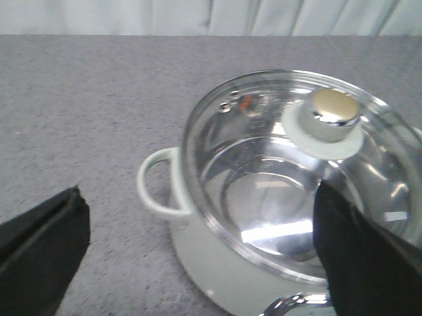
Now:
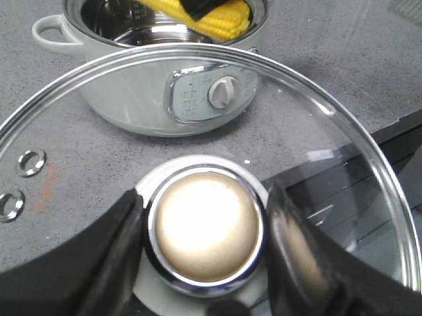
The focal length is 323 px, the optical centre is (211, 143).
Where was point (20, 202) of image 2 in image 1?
out of view
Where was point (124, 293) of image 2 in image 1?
on the gripper
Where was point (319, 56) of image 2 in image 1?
out of view
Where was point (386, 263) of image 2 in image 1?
out of view
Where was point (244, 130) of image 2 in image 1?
out of view
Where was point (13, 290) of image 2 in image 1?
on the gripper
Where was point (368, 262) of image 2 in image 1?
out of view
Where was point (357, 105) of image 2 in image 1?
out of view
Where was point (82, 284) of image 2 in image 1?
on the gripper
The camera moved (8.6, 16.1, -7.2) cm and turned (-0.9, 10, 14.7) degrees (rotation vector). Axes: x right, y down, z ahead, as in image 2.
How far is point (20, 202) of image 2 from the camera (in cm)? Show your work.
In image 1: out of view, so can't triangulate
Estimated depth ≈ 34.2 cm
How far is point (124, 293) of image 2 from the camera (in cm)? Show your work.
In image 1: it moves with the camera, so can't triangulate
Estimated depth ≈ 9.6 cm
